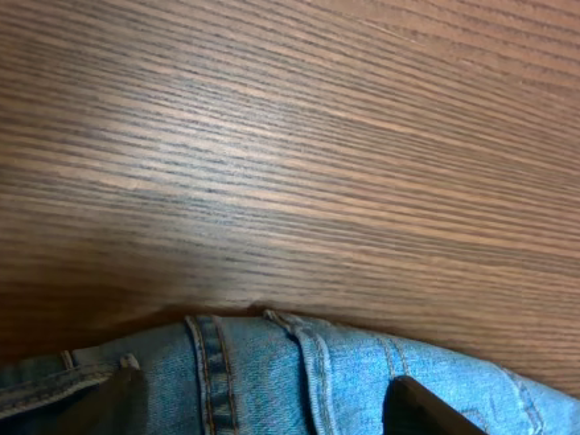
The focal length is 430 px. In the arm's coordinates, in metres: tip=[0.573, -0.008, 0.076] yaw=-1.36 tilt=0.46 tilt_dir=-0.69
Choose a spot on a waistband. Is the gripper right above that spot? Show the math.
Waistband: at (241, 347)
Where the gripper would land: (203, 304)
Error right in the picture ≈ 0.008 m
Error up in the picture ≈ -0.010 m
Picture right, in the arm's axes = (cos(yaw), sin(yaw)) = (cos(-1.36), sin(-1.36)) = (0.209, -0.978)
Picture up, in the arm's axes = (-sin(yaw), cos(yaw)) = (0.978, 0.209)
Move = error right × picture right + error up × picture up = 0.008 × (0.209, -0.978) + (-0.010) × (0.978, 0.209) = (-0.008, -0.010) m
Target = tip + move = (0.573, -0.008) + (-0.008, -0.010) = (0.565, -0.018) m
Length of the move = √((-0.008)² + (-0.010)²) = 0.013 m
Lined up (within 0.02 m)? 0.013 < 0.02, so yes
